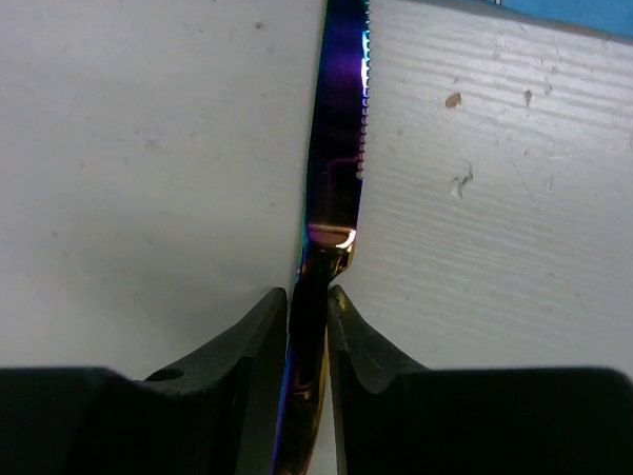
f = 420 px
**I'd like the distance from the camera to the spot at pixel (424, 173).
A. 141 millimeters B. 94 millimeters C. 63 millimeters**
A

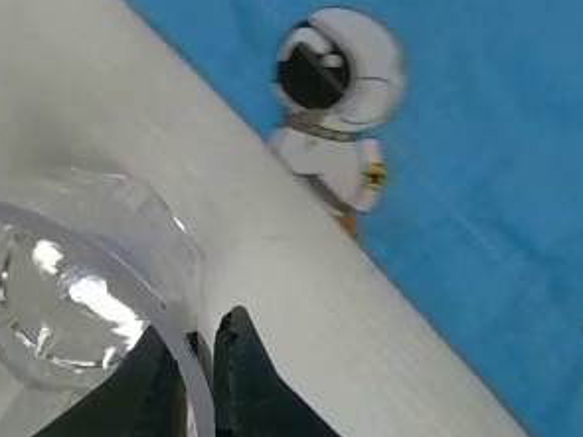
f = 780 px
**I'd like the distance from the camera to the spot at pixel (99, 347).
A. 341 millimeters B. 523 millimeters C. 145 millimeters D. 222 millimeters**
D

